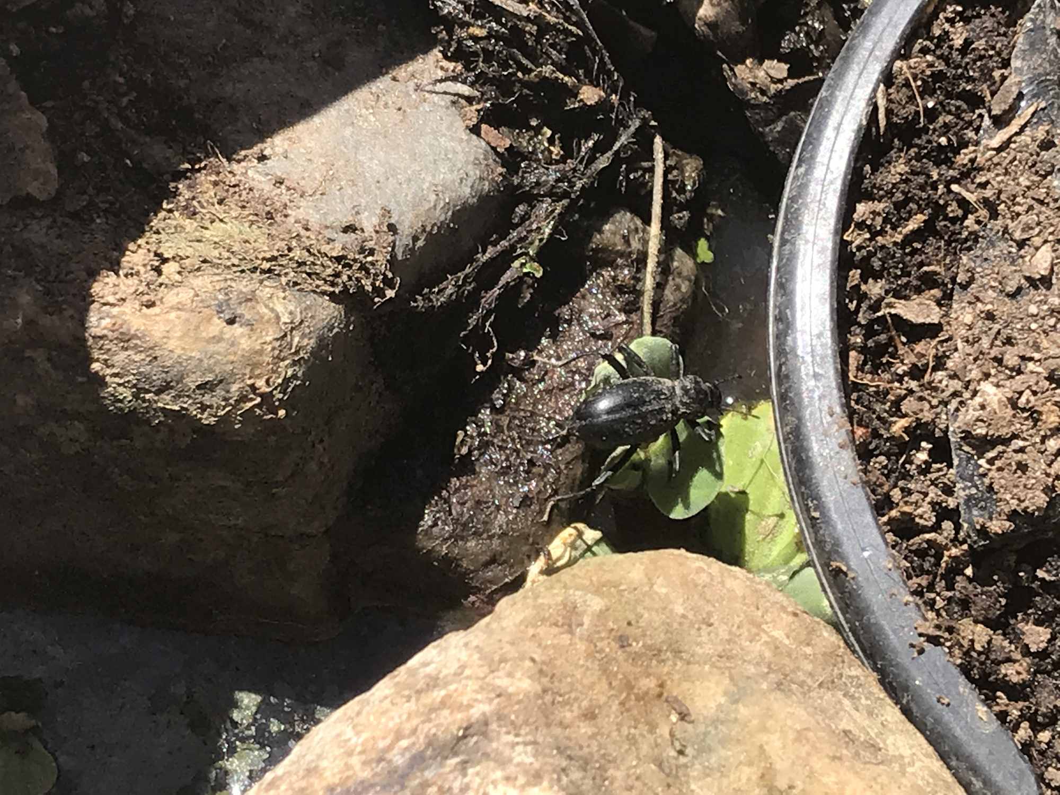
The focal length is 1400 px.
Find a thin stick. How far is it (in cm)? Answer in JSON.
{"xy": [653, 240], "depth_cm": 26.3}
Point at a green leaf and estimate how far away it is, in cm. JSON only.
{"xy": [761, 511], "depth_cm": 24.9}
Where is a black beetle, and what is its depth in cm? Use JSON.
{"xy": [643, 409], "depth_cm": 24.6}
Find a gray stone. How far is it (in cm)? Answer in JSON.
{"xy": [394, 168], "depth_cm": 23.4}
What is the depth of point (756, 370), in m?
0.27
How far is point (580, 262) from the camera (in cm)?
26.5
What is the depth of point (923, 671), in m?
0.20
